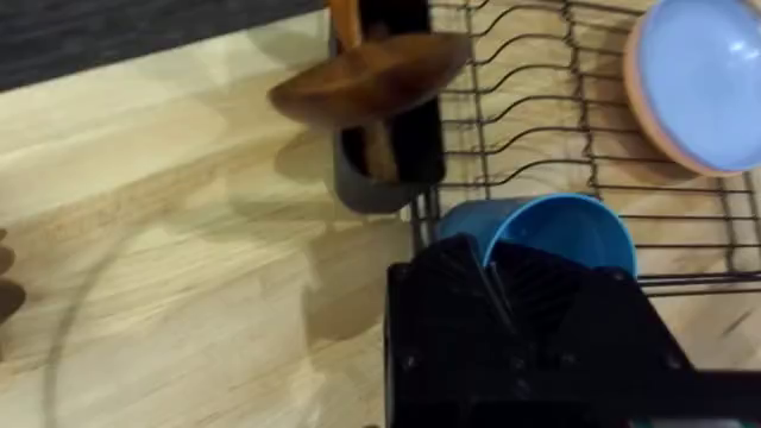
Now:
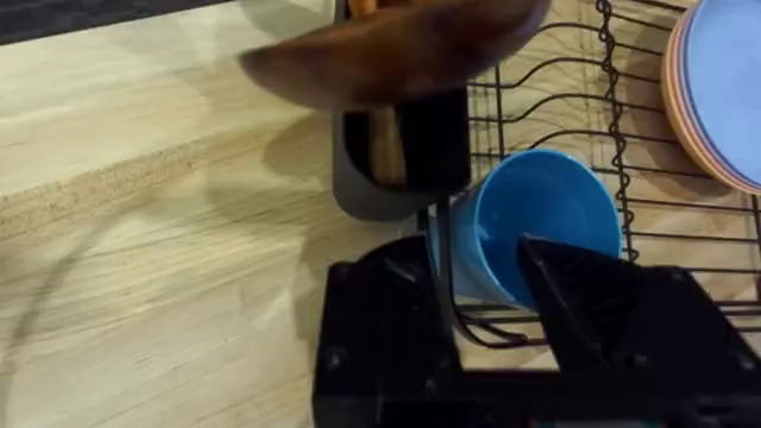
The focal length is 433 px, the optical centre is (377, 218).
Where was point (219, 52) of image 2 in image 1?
[230, 76]
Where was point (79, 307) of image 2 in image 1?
[125, 297]
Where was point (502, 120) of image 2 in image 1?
[482, 121]
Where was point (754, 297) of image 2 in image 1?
[724, 269]
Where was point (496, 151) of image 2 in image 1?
[478, 149]
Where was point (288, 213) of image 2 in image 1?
[298, 210]
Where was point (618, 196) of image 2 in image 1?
[589, 184]
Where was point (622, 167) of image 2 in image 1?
[594, 157]
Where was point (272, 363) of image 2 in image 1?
[291, 340]
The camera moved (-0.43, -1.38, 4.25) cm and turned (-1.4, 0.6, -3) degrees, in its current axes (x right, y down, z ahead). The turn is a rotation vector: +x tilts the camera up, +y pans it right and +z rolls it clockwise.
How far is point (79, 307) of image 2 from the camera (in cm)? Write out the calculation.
Match in image 1: (125, 297)
Lens distortion: small
Corrected for the turn = (125, 297) rotated by (1.4, -0.6, 3) degrees = (116, 273)
Disparity in x = 116 - 79 = 37 px
Pixels from centre = 116 - 377 = -261 px
Depth = (focal length × move right - pixels from centre × move ahead) / disparity = (433 × (-0.43) - (-261) × 4.25) / 37 = (-186.19 - (-1109.25)) / 37 = 923.06 / 37 = 24.9 cm
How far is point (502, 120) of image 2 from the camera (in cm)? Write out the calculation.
Match in image 1: (482, 121)
Lens distortion: small
Corrected for the turn = (482, 121) rotated by (1.4, -0.6, 3) degrees = (483, 116)
Disparity in x = 483 - 502 = -19 px
Pixels from centre = 483 - 377 = 106 px
Depth = (focal length × move right - pixels from centre × move ahead) / disparity = (433 × (-0.43) - 106 × 4.25) / (-19) = (-186.19 - 450.5) / (-19) = -636.69 / (-19) = 33.5 cm
